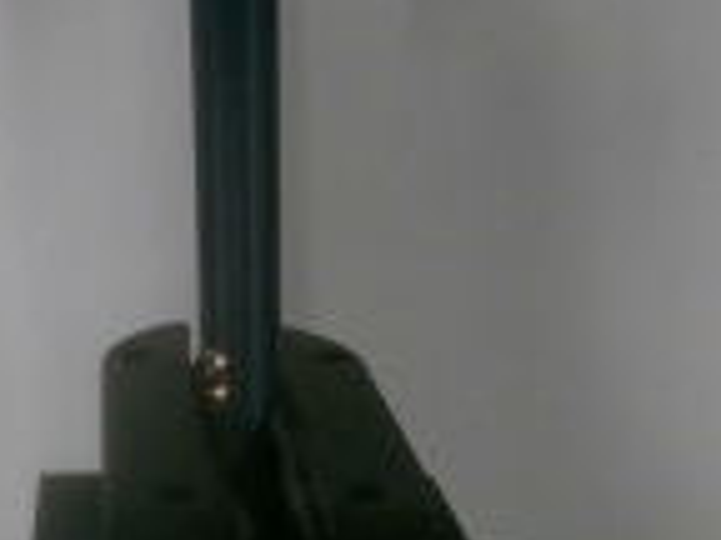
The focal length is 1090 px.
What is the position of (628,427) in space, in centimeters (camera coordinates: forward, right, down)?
(17.0, 3.8, 2.3)

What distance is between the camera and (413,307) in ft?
0.535

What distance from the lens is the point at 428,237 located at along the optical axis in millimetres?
165

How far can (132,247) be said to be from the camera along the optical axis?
15.3cm

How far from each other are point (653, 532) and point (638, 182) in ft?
0.170

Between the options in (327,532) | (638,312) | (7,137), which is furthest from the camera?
(638,312)

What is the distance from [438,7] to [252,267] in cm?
9.6

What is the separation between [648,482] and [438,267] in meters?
0.044

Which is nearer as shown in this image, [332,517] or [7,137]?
[332,517]

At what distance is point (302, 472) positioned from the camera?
0.082 metres

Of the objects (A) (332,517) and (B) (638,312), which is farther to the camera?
(B) (638,312)

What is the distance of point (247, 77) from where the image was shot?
81 mm

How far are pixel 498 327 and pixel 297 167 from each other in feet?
0.123

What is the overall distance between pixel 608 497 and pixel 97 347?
0.254ft

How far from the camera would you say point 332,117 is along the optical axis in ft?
0.539

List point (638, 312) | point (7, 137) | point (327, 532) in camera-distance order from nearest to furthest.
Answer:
point (327, 532), point (7, 137), point (638, 312)

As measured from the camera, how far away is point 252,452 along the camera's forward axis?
88mm

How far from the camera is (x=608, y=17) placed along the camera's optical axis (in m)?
0.179

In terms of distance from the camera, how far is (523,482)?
164 millimetres

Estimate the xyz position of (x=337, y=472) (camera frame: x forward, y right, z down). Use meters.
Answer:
(0.081, -0.002, 0.015)

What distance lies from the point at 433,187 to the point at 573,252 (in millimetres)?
23

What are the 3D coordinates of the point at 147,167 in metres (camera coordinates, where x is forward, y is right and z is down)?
(0.155, -0.031, -0.015)

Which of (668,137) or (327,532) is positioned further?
(668,137)
